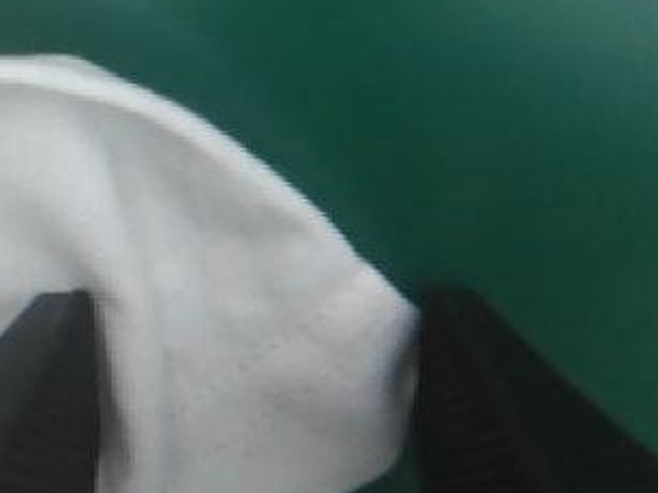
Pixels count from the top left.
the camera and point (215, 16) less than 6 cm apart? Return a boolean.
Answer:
False
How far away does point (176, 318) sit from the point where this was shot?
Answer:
Approximately 12.2 cm.
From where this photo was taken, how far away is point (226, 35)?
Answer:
Maybe 11.2 cm.
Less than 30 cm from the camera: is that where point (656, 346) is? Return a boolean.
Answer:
True
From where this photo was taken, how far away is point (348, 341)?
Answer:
12.3 cm or so.
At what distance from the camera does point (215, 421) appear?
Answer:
12.8 cm, roughly.
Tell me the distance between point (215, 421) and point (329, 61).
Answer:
approx 4.5 cm
